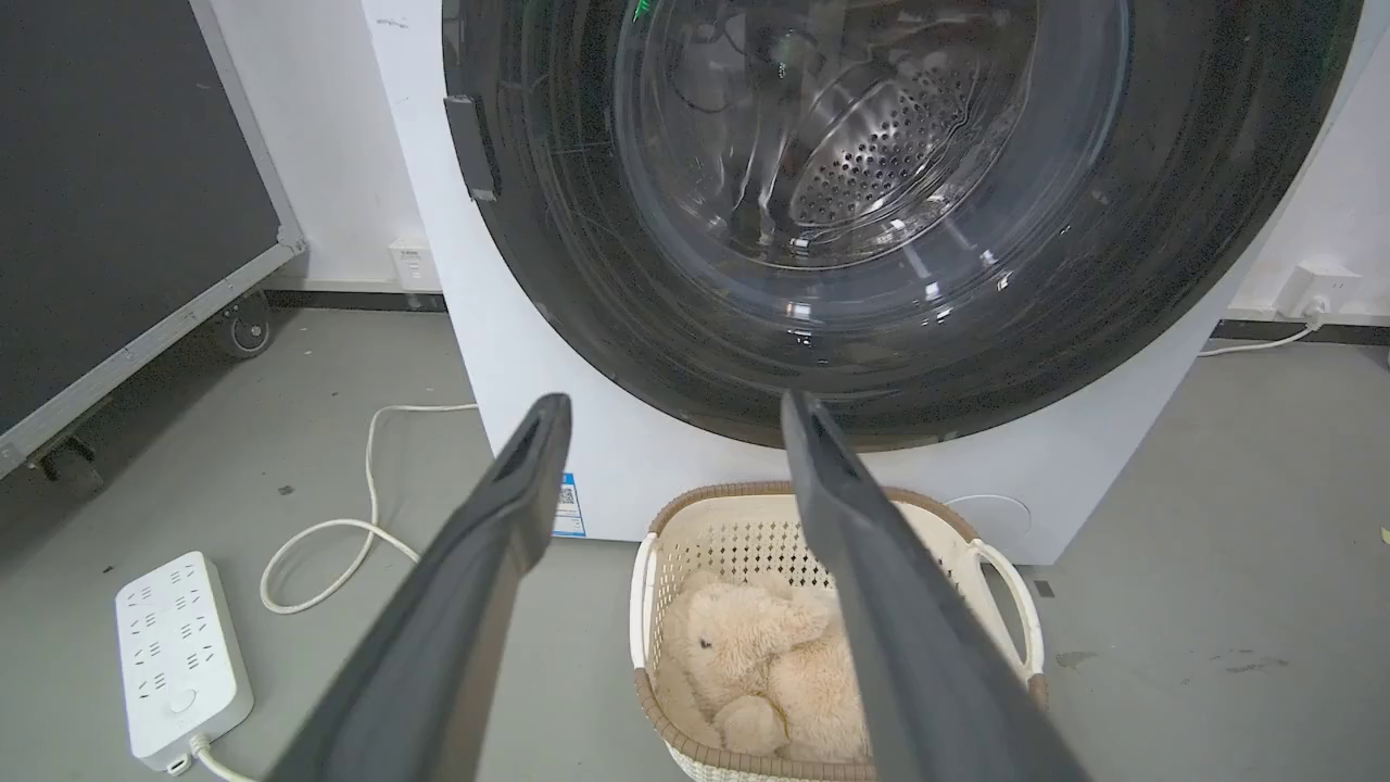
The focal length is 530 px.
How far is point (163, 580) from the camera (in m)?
0.57
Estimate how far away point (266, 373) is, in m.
0.94
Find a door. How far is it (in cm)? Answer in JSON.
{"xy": [608, 327], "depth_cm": 38.8}
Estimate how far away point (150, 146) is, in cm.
71.9
